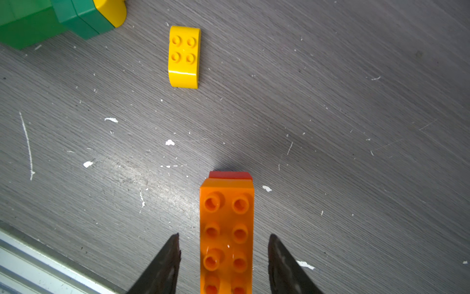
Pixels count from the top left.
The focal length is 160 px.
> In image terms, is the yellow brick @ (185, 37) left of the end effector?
yes
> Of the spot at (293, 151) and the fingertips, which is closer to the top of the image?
The spot at (293, 151) is closer to the top edge than the fingertips.
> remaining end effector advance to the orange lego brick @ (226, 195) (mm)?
In the pointing direction, the distance still to close between the jaws and the orange lego brick @ (226, 195) is 12 millimeters.
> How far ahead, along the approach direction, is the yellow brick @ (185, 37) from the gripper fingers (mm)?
Along where the gripper points, the separation between its tips and the yellow brick @ (185, 37) is 145 millimeters.
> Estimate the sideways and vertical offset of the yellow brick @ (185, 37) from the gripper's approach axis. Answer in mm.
In the gripper's own frame, pointing the fingers straight at the yellow brick @ (185, 37) calls for a shift of 47 millimeters left and 108 millimeters up.
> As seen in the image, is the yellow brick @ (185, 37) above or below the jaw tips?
In the image, the yellow brick @ (185, 37) is above the jaw tips.
